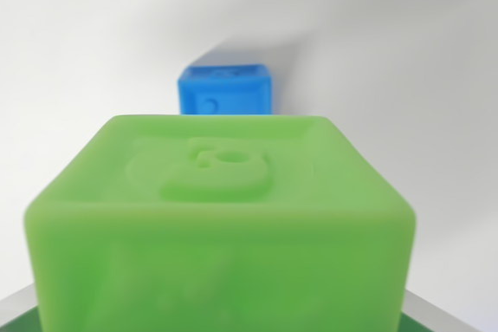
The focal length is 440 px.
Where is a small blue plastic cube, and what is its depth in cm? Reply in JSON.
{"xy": [239, 88], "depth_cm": 25.1}
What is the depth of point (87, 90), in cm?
30.0
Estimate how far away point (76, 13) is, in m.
0.286
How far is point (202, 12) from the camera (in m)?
0.285
